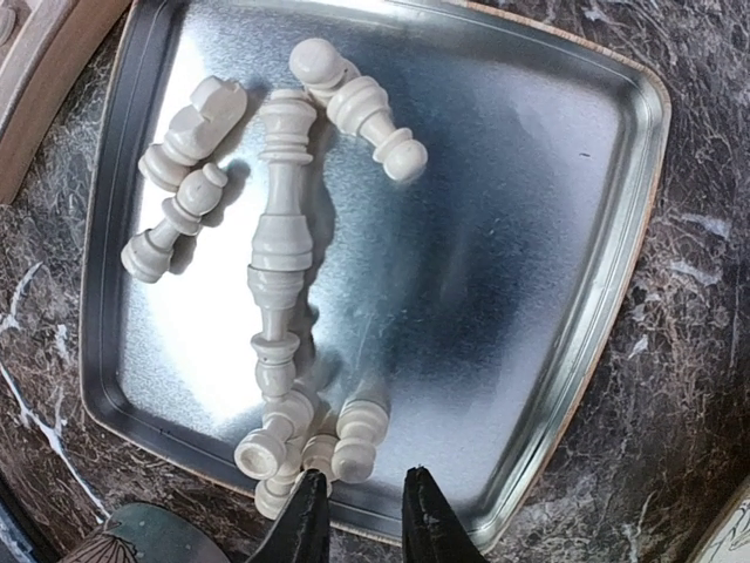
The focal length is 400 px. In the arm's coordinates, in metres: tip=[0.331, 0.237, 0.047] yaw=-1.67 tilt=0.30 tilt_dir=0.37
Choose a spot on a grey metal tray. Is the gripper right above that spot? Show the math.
Grey metal tray: at (470, 286)
Spot straight below the gripper: (370, 465)
Error right in the image ≈ 0.025 m
Error up in the image ≈ 0.047 m
Image right, in the arm's axes = (cos(yaw), sin(yaw)) = (cos(-1.67), sin(-1.67)) = (-0.099, -0.995)
Image up, in the arm's axes = (-sin(yaw), cos(yaw)) = (0.995, -0.099)
Move = error right × image right + error up × image up = 0.025 × (-0.099, -0.995) + 0.047 × (0.995, -0.099) = (0.044, -0.030) m
New position = tip + move = (0.331, 0.237) + (0.044, -0.030) = (0.375, 0.207) m
Distance to move = √(0.044² + (-0.030)²) = 0.053 m
Lined up (within 0.02 m)? 0.053 ≥ 0.02, so no
